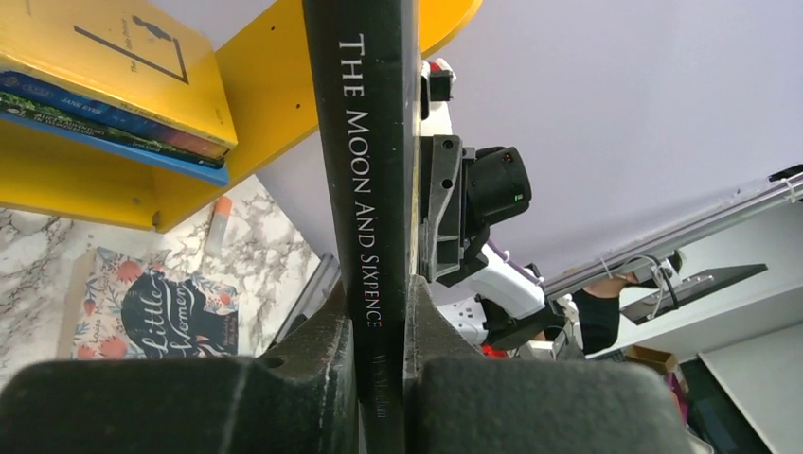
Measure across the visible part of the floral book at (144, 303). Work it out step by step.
Physical size ≈ 19.8 cm
Edge pixels: (66, 303), (237, 303)
Size in pixels = 237 − 66 = 171 px
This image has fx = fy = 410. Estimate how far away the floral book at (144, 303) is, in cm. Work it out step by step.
Distance from the camera = focal length × physical size ÷ size in pixels = 410 × 19.8 ÷ 171 = 47.5 cm
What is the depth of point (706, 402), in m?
2.51
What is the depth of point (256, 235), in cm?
74.0
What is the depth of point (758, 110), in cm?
68.1
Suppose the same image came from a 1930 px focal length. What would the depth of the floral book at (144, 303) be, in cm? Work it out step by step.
Distance from the camera = focal length × physical size ÷ size in pixels = 1930 × 19.8 ÷ 171 = 223.5 cm
